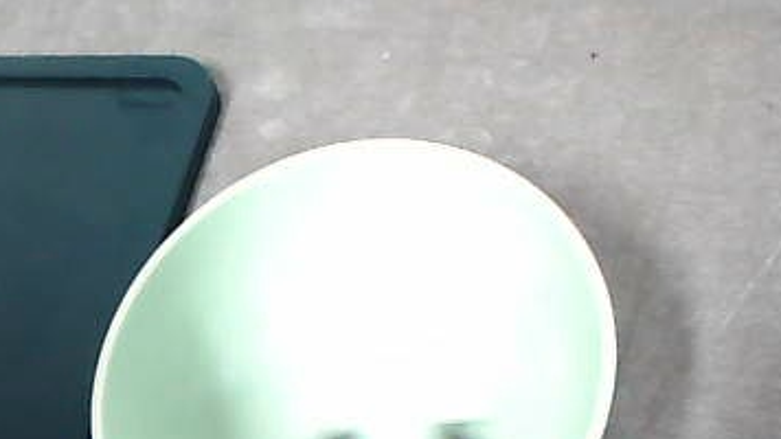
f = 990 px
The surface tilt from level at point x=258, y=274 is 63 degrees.
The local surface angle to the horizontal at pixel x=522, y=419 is 50 degrees.
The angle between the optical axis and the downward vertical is 36 degrees.
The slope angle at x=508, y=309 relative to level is 56 degrees.
